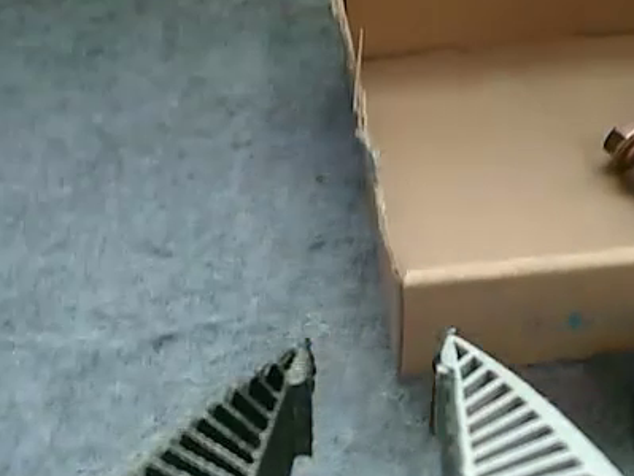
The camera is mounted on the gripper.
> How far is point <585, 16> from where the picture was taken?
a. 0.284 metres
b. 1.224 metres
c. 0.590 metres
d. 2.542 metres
a
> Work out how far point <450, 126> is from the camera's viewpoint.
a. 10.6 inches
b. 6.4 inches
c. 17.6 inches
a
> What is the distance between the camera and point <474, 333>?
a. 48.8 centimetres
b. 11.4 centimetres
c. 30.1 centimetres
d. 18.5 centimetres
d
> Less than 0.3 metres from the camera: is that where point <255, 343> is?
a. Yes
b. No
a
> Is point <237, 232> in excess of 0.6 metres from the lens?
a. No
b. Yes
a
